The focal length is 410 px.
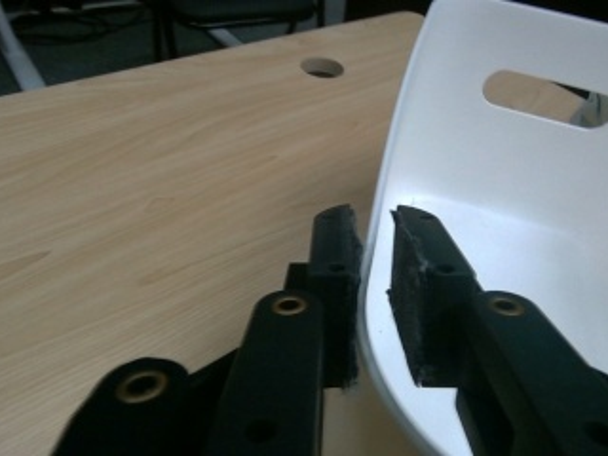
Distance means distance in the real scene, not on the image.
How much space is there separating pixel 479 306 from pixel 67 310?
242 mm

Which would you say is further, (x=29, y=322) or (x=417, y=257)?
(x=29, y=322)

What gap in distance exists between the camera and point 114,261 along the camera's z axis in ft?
0.879

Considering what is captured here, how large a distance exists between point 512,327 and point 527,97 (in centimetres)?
49.5

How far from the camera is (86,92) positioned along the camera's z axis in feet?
1.294

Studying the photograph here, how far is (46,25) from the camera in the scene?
1732mm

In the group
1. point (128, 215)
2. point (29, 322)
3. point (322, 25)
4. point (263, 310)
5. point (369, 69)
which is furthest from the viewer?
point (322, 25)

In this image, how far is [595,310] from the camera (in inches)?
8.91

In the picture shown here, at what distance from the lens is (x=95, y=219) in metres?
0.290

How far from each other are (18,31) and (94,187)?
1811 millimetres

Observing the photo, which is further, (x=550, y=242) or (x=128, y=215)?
(x=128, y=215)

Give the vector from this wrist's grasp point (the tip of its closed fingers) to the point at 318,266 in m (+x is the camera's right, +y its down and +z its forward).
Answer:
(-0.015, 0.000, -0.033)

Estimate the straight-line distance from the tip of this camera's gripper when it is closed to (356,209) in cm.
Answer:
20.7

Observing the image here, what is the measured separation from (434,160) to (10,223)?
27.8 centimetres

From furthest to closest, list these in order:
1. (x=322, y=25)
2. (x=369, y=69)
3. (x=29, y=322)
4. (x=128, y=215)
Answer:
(x=322, y=25) → (x=369, y=69) → (x=128, y=215) → (x=29, y=322)

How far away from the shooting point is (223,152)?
34.9cm

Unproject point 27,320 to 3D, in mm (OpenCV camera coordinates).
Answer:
(-152, 51, 238)

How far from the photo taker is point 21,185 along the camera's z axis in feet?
1.008

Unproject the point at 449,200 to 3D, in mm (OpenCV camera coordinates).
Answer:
(98, -18, 271)

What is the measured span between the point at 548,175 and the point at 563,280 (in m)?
0.067

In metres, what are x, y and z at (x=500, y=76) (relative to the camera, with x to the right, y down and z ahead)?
(0.245, -0.189, 0.496)

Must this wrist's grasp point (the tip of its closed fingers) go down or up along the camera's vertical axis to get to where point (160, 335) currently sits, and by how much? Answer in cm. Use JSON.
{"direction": "down", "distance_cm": 5.2}

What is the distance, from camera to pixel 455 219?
0.266 m

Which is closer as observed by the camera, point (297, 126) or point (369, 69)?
point (297, 126)

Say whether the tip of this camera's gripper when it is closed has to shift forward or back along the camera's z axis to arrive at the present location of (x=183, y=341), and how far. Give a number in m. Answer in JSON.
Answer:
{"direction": "forward", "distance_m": 0.122}

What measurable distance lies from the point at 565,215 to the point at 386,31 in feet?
1.325

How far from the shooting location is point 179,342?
23.3cm
